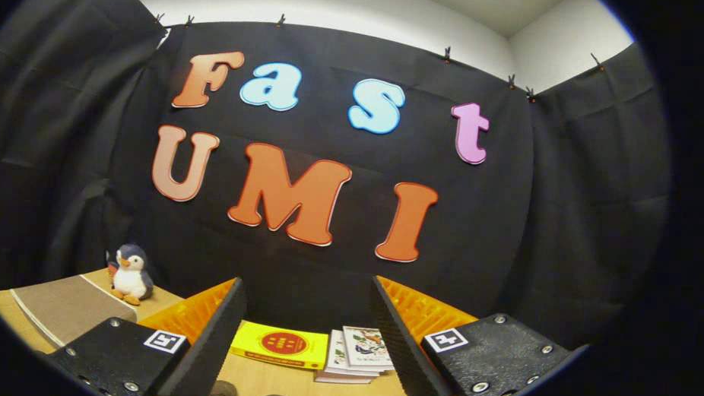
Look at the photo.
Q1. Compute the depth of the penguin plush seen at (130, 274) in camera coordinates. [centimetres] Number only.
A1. 49.3

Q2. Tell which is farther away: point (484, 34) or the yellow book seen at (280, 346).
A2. point (484, 34)

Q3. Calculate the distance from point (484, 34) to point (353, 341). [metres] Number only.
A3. 2.467

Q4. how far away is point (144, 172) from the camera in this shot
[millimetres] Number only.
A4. 775

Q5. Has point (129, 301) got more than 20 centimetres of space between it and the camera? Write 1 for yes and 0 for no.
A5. 1

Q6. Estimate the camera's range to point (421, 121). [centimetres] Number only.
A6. 87.8

